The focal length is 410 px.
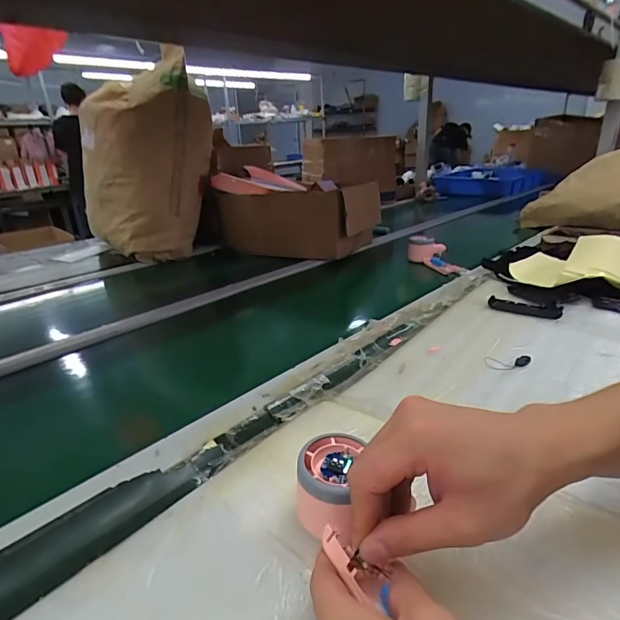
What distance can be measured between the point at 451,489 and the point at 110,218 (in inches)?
41.20

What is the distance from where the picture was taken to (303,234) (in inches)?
42.81

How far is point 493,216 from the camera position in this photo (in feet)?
5.774

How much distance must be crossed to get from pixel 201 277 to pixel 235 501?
69.8 cm

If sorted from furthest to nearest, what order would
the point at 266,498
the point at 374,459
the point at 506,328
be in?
the point at 506,328 → the point at 266,498 → the point at 374,459

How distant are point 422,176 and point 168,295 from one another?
52.83 inches

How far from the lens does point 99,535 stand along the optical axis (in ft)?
1.014

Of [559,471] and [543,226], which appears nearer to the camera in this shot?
[559,471]

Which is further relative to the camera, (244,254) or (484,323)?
(244,254)

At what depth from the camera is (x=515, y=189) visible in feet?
6.359

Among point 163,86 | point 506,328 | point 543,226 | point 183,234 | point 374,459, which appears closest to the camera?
point 374,459

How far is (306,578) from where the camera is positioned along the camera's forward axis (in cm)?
26.6

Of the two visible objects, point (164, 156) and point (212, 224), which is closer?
point (164, 156)

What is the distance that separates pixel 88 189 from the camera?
3.249 feet

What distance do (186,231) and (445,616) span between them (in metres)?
1.019

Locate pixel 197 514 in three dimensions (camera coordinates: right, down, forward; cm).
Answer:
(-8.5, 15.5, 31.2)

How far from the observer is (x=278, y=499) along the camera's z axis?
320 millimetres

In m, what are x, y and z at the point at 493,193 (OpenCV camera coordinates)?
(0.852, -0.541, 1.908)

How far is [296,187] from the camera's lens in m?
1.131

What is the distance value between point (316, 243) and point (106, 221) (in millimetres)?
537

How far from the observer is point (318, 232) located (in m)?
1.073

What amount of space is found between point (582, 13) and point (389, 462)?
1.370 metres

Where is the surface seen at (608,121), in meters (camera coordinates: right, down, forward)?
(1.001, -0.633, 1.383)
